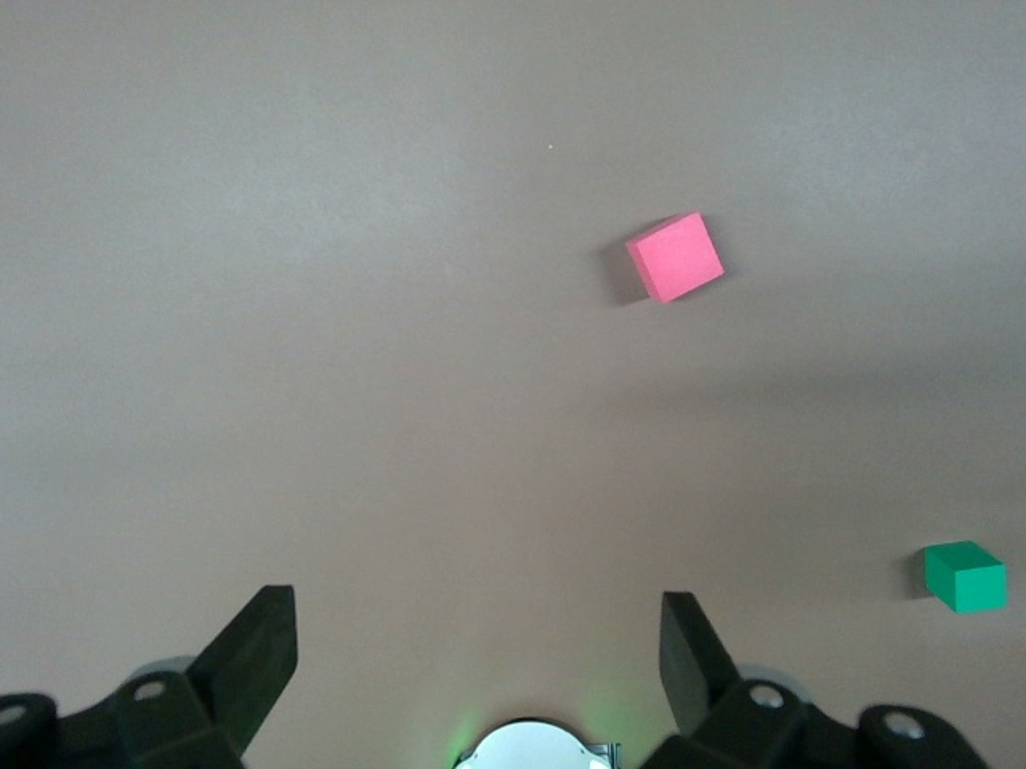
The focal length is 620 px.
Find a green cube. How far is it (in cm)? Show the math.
Pixel: (964, 572)
Endpoints: (965, 542), (965, 611)
Apparent size = 611 - 542 = 69 px
Physical size ≈ 7.1 cm
Depth = focal length * physical size / apparent size = 620 * 7.1 / 69 = 63.8 cm
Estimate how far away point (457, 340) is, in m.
0.619
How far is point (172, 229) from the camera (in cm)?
60.0
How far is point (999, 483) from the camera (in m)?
0.641
